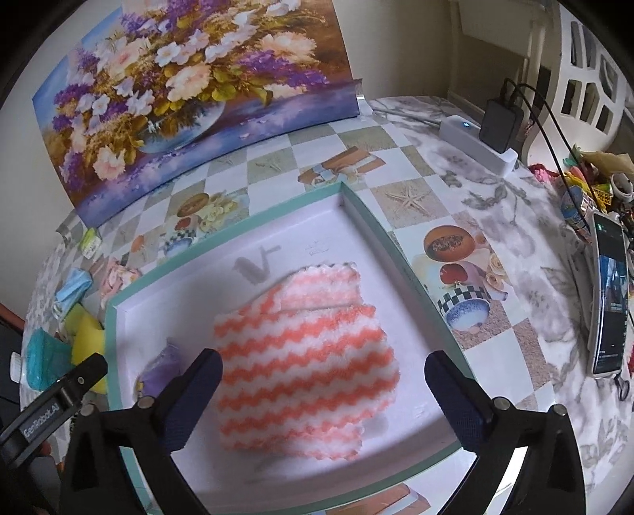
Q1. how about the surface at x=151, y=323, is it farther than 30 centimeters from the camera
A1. No

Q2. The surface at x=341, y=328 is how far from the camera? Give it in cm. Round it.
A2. 16 centimeters

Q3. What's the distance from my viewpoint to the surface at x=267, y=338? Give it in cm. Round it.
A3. 16 centimeters

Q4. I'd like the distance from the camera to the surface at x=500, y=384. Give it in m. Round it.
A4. 0.14 meters

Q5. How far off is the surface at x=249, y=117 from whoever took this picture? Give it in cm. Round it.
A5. 30 centimeters

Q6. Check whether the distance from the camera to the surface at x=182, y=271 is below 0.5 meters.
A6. Yes

